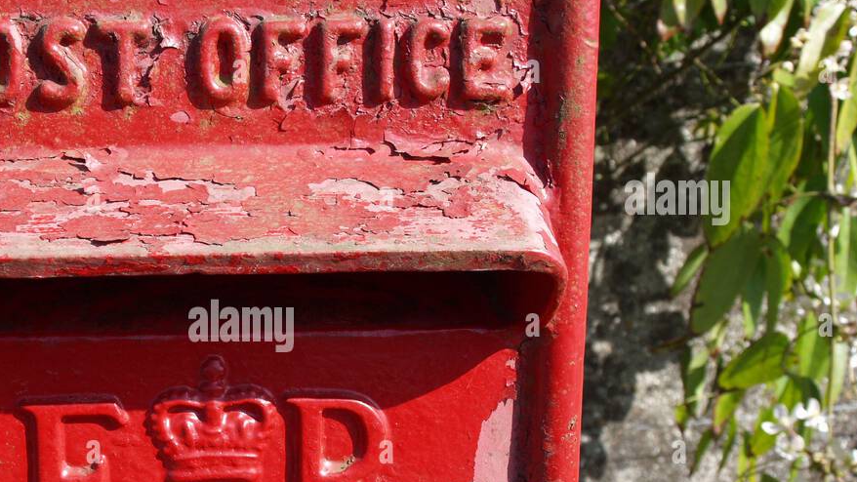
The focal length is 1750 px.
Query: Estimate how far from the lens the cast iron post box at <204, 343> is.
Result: I'd say 57.0 cm.
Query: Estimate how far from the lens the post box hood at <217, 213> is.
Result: I'd say 53.5 cm.
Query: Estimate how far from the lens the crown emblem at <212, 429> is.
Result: I'd say 57.2 cm.
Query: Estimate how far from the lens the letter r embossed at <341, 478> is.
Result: I'd say 58.1 cm.
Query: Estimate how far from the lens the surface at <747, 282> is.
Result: I'd say 71.4 cm.
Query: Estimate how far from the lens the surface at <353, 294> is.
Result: I'd say 58.1 cm.
